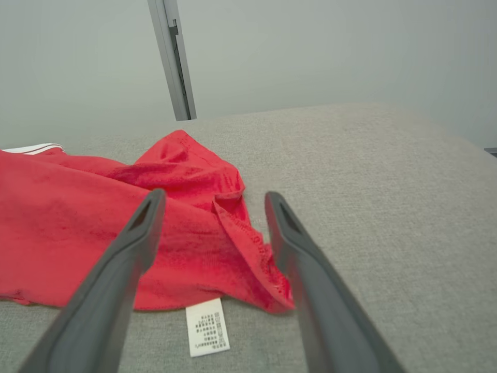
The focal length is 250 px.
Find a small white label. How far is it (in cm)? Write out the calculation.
Pixel: (206, 323)
Edge pixels: (187, 331), (225, 323)
Size in the image = sqrt((225 - 187)^2 + (331 - 323)^2) = 39 px
Physical size: about 2.5 cm
Depth = focal length * physical size / size in the image = 250 * 2.5 / 39 = 16.0 cm
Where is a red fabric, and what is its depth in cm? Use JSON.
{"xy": [22, 216], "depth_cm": 24.5}
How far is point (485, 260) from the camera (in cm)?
17.1
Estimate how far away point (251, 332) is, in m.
0.157
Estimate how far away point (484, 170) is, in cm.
25.0
